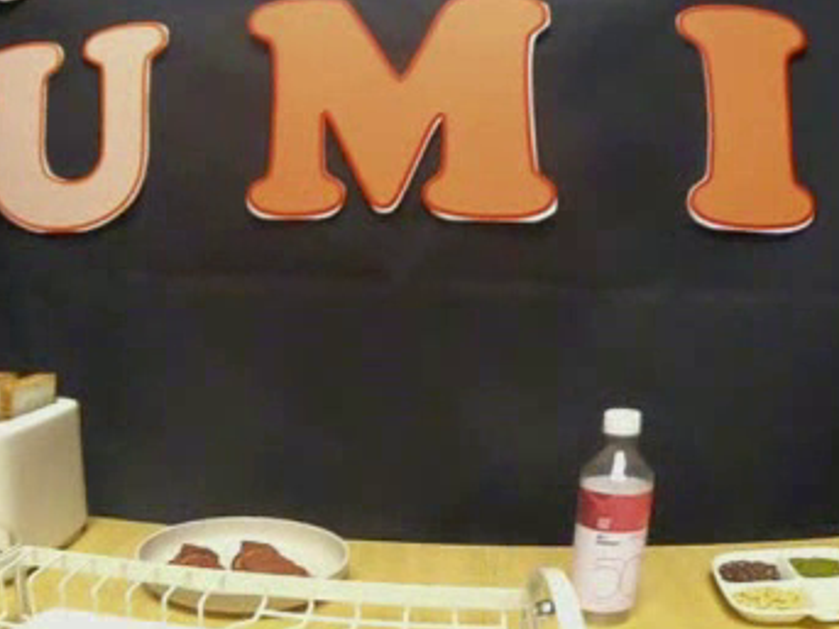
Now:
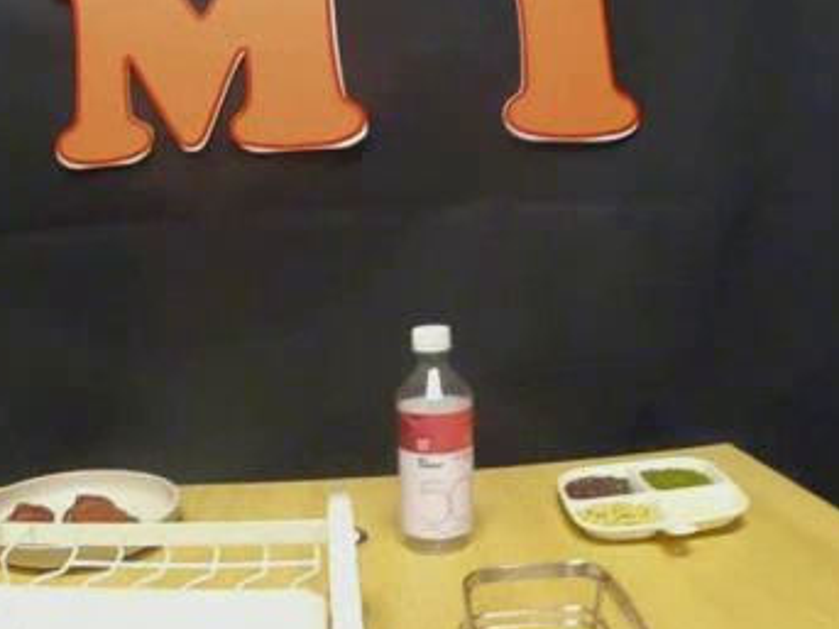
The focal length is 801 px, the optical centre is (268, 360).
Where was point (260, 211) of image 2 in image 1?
[446, 277]
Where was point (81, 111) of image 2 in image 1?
[275, 161]
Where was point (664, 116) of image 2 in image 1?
[836, 210]
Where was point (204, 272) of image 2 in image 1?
[386, 331]
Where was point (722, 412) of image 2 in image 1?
out of view
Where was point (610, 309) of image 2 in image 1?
[771, 396]
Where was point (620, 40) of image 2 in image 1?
[800, 132]
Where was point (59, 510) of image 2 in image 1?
[226, 554]
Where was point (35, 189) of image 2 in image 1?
[219, 234]
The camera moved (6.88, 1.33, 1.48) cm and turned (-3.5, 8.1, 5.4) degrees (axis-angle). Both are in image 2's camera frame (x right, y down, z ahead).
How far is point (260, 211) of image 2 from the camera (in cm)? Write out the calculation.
Match in image 1: (446, 277)
Lens distortion: too large to triangulate
Depth by eye ≈ 83.4 cm
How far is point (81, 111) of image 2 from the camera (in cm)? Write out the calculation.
Match in image 1: (275, 161)
Lens distortion: too large to triangulate
Depth by eye ≈ 84.3 cm
